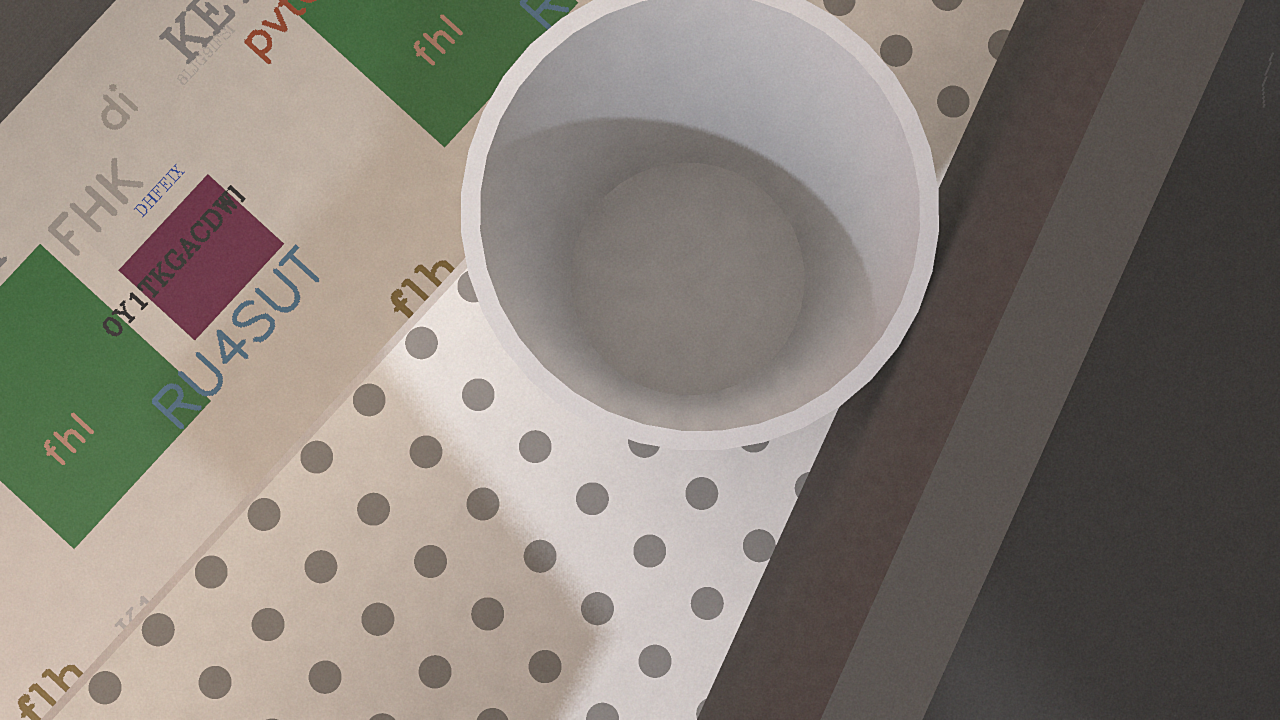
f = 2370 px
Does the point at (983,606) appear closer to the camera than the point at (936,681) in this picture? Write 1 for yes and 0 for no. 0
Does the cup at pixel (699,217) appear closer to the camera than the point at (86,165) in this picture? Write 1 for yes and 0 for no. 1
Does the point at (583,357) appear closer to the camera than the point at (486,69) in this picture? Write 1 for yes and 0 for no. 1
